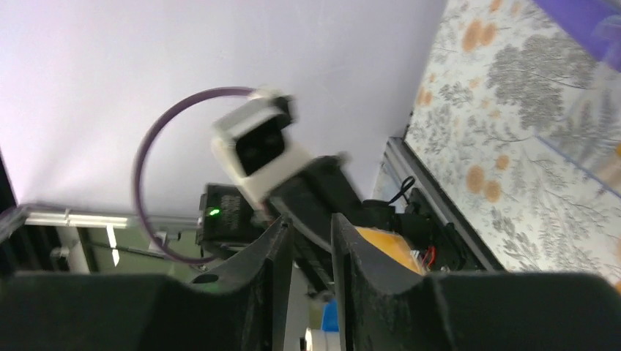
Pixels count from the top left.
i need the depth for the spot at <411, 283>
2.7 in.
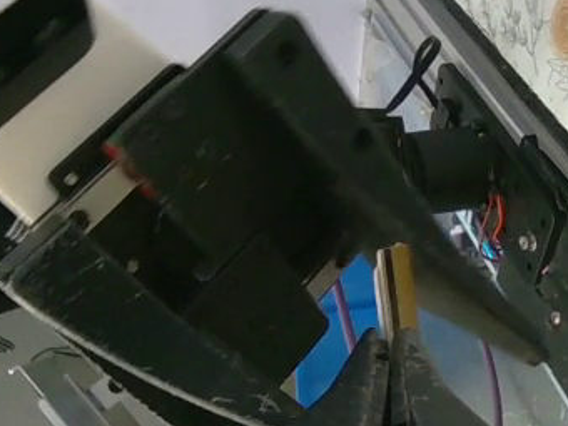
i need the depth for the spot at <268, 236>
8.8 in.
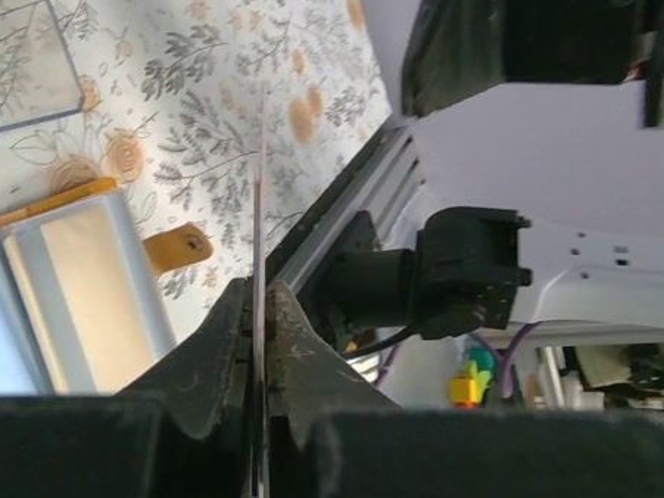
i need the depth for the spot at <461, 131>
30.5 in.
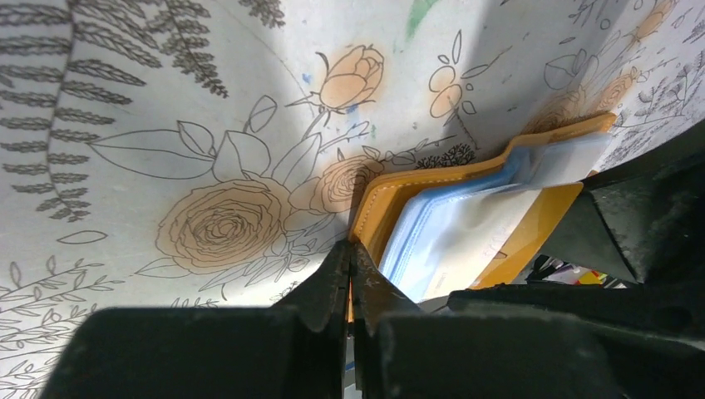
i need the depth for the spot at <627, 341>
4.6 in.
